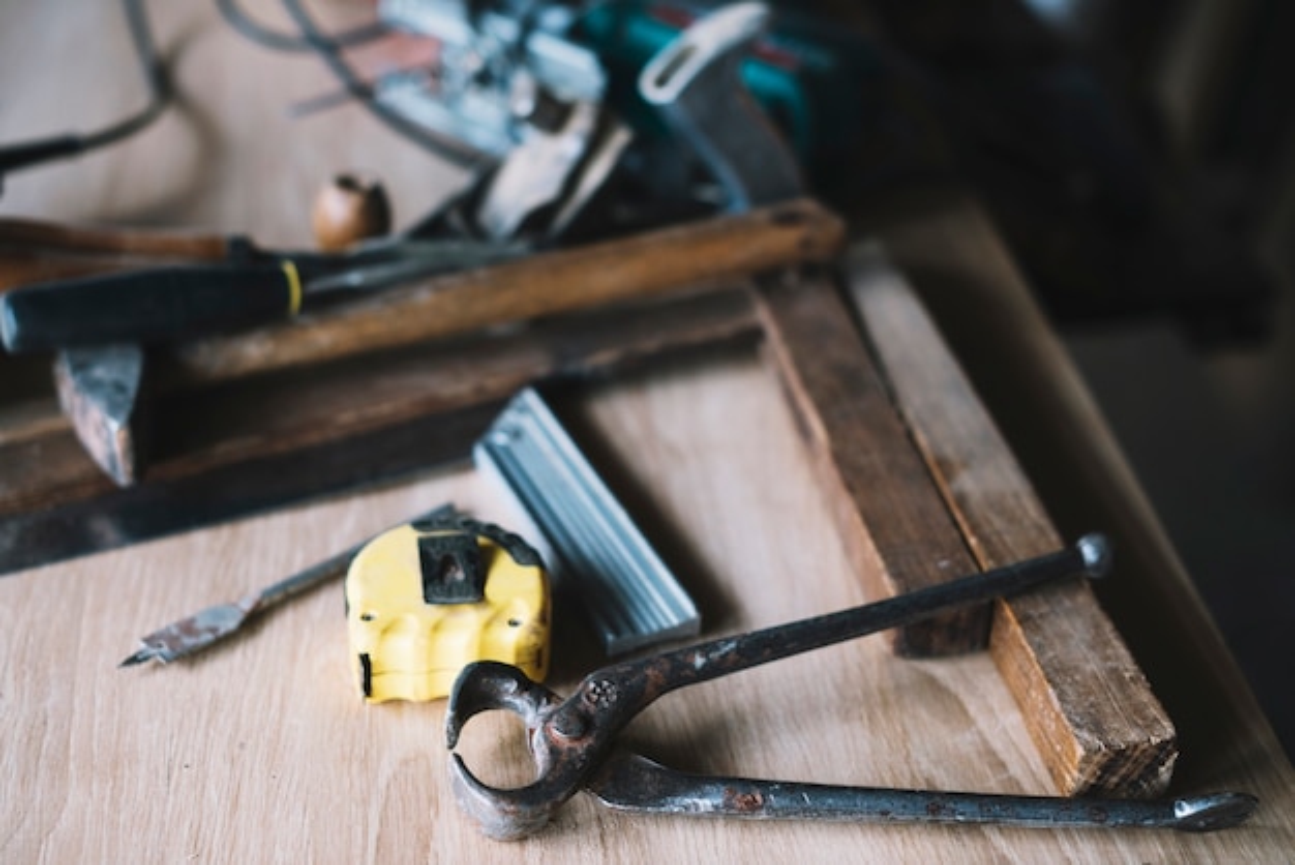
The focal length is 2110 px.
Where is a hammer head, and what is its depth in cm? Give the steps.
Position in the image: (106, 404)
Endpoints: (89, 346), (129, 485)
Apparent size = √((129 − 89)² + (485 − 346)²) = 145 px
Real size ≈ 5.0 cm
Depth = focal length × real size / apparent size = 2110 × 5.0 / 145 = 72.8 cm
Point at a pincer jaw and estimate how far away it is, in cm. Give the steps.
Position in the image: (501, 806)
Endpoints: (452, 785), (547, 822)
Apparent size = √((547 − 452)² + (822 − 785)²) = 102 px
Real size ≈ 3.1 cm
Depth = focal length × real size / apparent size = 2110 × 3.1 / 102 = 64.1 cm
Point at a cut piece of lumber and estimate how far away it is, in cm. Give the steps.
Position in the image: (1006, 528)
Endpoints: (857, 247), (1138, 793)
Apparent size = √((1138 − 857)² + (793 − 247)²) = 614 px
Real size ≈ 20.5 cm
Depth = focal length × real size / apparent size = 2110 × 20.5 / 614 = 70.4 cm
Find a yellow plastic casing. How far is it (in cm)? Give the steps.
Position in the image: (439, 630)
Endpoints: (348, 621), (549, 619)
Apparent size = √((549 − 348)² + (621 − 619)²) = 201 px
Real size ≈ 6.5 cm
Depth = focal length × real size / apparent size = 2110 × 6.5 / 201 = 68.2 cm
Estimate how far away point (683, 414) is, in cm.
82.3
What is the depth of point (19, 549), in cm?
74.0
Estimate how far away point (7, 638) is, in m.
0.716
